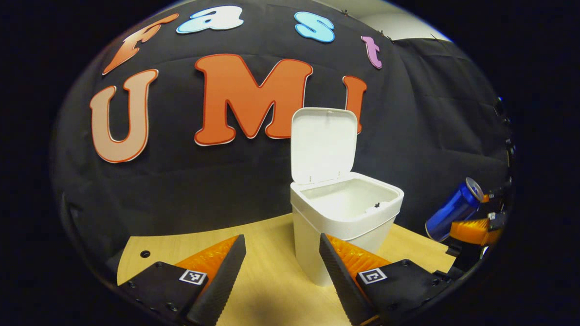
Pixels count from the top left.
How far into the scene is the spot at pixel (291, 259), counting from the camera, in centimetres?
40.4 centimetres
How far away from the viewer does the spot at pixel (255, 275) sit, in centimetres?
32.8 centimetres
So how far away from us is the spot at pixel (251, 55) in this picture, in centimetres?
38.0 centimetres
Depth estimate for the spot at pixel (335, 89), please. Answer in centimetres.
55.9 centimetres
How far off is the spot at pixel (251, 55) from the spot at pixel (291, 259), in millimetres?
755 millimetres
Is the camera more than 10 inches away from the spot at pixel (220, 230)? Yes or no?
yes
